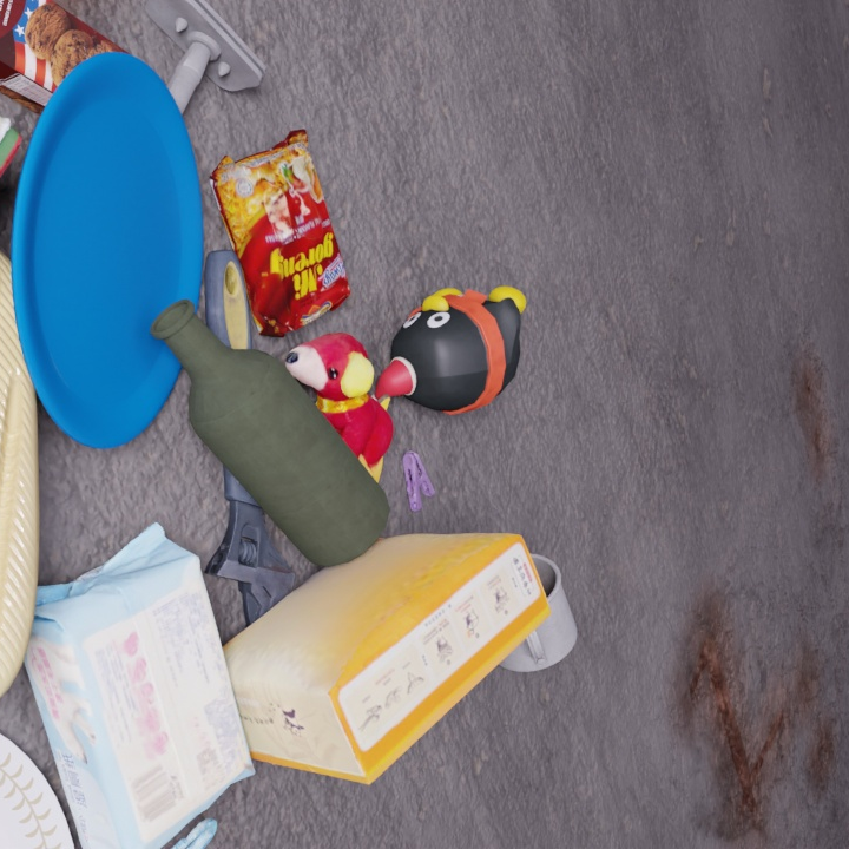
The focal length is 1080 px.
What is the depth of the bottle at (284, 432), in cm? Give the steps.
Opposite edges: (164, 309), (368, 550)
True size ≈ 20.4 cm
Apparent size = sqrt((368 - 164)^2 + (550 - 309)^2) = 316 px
Depth = focal length * true size / apparent size = 1080 * 20.4 / 316 = 69.7 cm
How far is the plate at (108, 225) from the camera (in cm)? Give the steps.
Opposite edges: (105, 52), (105, 447)
True size ≈ 23.0 cm
Apparent size = 447 - 52 = 395 px
Depth = focal length * true size / apparent size = 1080 * 23.0 / 395 = 62.9 cm
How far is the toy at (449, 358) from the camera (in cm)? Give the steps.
Opposite edges: (374, 395), (525, 296)
True size ≈ 14.4 cm
Apparent size = sqrt((525 - 374)^2 + (395 - 296)^2) = 181 px
Depth = focal length * true size / apparent size = 1080 * 14.4 / 181 = 85.9 cm
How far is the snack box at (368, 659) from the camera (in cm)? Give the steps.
Opposite edges: (250, 750), (523, 539)
True size ≈ 22.9 cm
Apparent size = sqrt((523 - 250)^2 + (750 - 539)^2) = 345 px
Depth = focal length * true size / apparent size = 1080 * 22.9 / 345 = 71.7 cm
